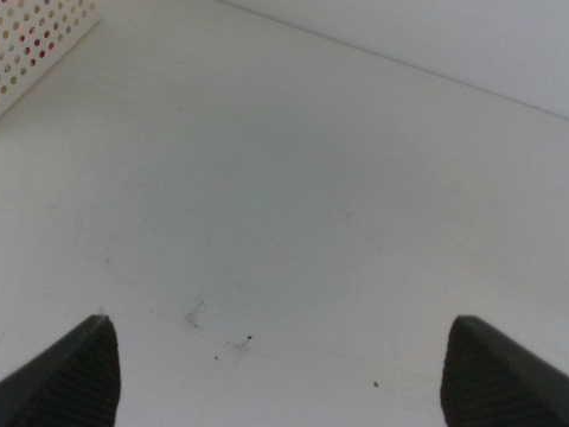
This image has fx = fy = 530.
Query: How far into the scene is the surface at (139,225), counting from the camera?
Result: 484 mm or so.
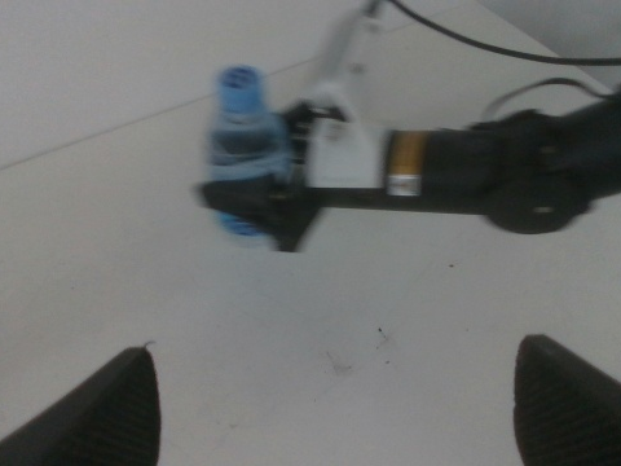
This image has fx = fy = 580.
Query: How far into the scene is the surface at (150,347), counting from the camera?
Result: 484 mm or so.
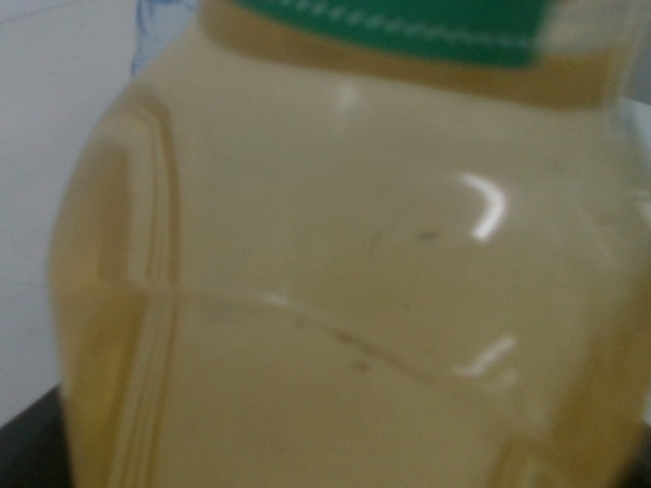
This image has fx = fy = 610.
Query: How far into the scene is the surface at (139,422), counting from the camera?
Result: 159 mm or so.
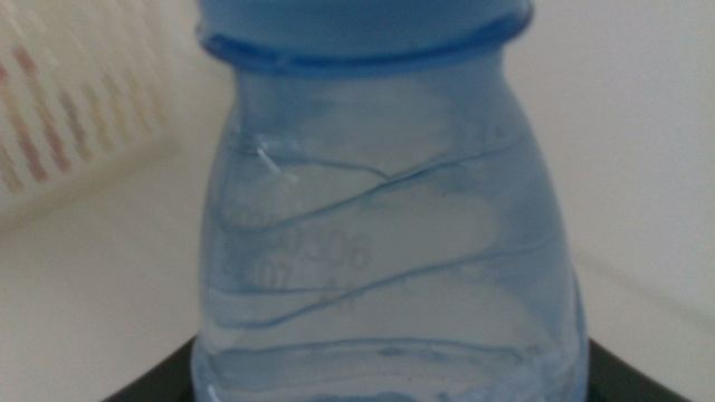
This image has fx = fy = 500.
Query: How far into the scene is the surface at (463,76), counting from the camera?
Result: 325 mm or so.
